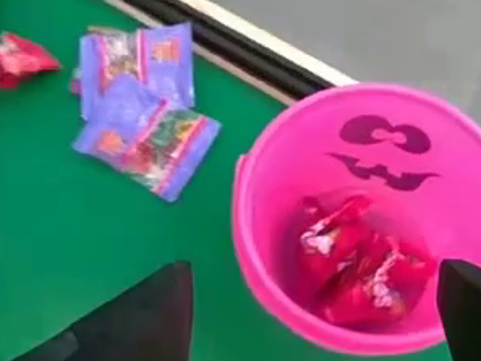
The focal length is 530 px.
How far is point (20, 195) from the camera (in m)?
0.412
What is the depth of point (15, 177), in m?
0.419
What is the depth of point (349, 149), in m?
0.357
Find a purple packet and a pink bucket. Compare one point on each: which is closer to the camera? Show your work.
Purple packet: pixel (144, 135), depth ≈ 41.9 cm
Pink bucket: pixel (374, 140), depth ≈ 34.5 cm
Compare the depths: 34.5 < 41.9
Closer: pink bucket
